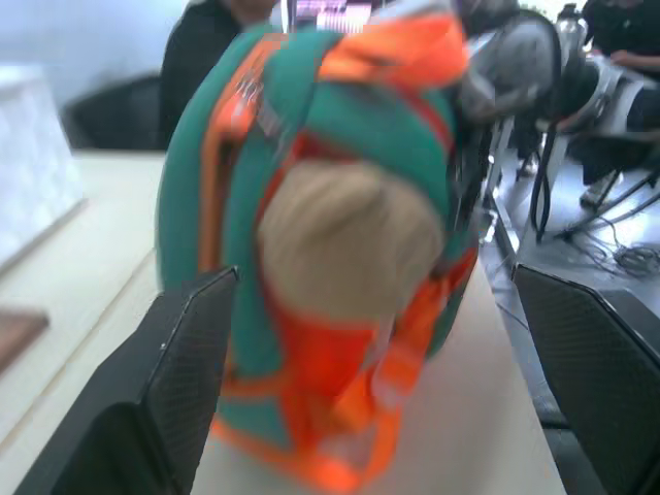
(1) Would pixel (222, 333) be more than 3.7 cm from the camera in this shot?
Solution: yes
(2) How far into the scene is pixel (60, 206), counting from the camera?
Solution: about 51.7 cm
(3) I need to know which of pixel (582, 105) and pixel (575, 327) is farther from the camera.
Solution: pixel (582, 105)
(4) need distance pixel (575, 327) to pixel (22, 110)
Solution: about 58.3 cm
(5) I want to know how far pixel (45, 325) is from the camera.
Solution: about 35.7 cm
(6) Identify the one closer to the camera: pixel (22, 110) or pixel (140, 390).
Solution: pixel (140, 390)
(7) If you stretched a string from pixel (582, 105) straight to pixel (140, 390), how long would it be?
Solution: about 39.6 cm
